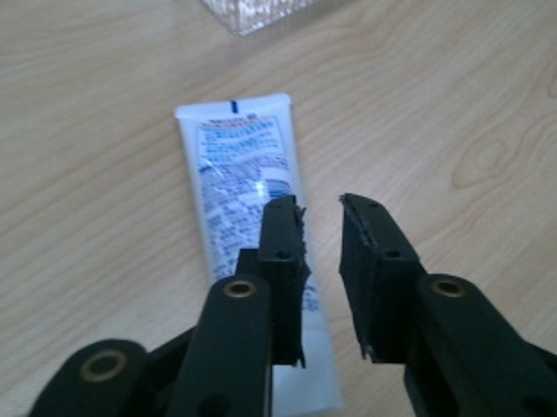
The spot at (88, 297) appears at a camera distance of 17 centimeters.
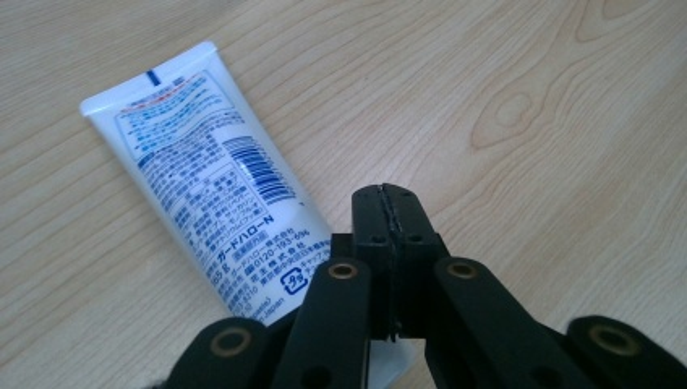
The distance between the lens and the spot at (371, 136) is 16 centimeters.
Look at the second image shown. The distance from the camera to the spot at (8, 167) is 14 centimeters.
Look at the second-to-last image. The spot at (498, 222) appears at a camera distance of 19 centimeters.
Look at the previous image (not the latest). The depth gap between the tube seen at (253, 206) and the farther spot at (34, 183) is 3 centimeters.
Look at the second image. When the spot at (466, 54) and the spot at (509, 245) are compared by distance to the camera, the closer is the spot at (509, 245).
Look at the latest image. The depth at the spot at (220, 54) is 17 centimeters.
